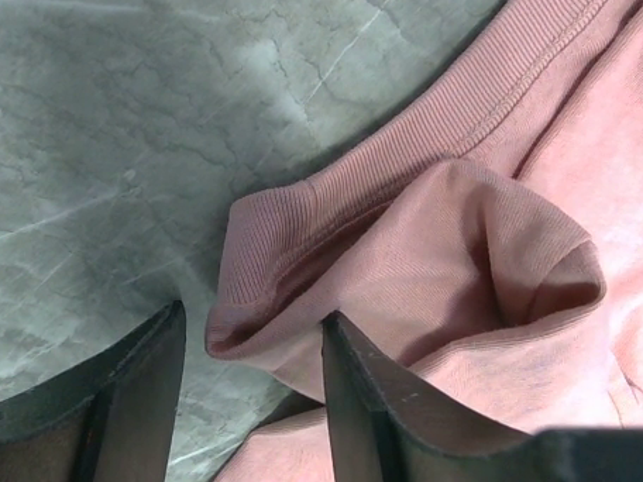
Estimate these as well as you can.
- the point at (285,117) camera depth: 13 cm
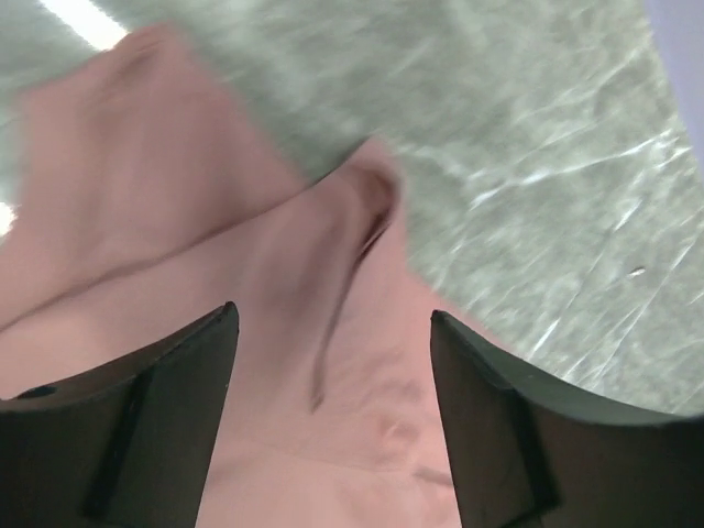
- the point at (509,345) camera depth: 33 cm
